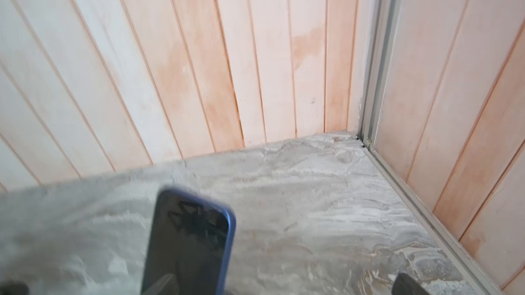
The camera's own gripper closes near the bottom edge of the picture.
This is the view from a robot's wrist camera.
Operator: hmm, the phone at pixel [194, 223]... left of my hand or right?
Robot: Left.
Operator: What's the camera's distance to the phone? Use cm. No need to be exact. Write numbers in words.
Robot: Sixteen centimetres.
